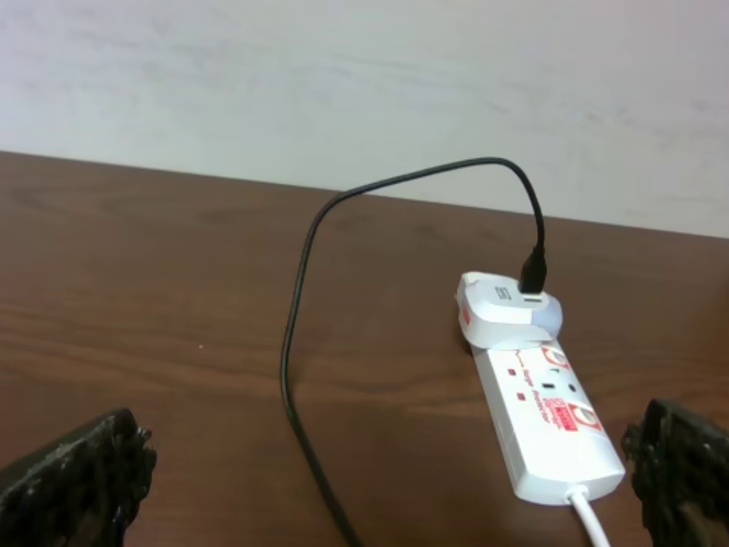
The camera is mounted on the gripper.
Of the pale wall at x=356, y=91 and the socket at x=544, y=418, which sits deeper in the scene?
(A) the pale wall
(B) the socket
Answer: (A) the pale wall
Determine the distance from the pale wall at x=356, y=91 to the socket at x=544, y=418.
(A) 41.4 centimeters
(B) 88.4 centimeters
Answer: (A) 41.4 centimeters
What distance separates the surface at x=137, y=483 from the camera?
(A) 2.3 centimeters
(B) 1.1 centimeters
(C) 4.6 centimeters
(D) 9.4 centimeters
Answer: (D) 9.4 centimeters
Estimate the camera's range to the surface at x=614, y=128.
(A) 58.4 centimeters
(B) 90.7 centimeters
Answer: (A) 58.4 centimeters
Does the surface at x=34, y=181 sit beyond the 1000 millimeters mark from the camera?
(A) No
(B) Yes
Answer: (A) No
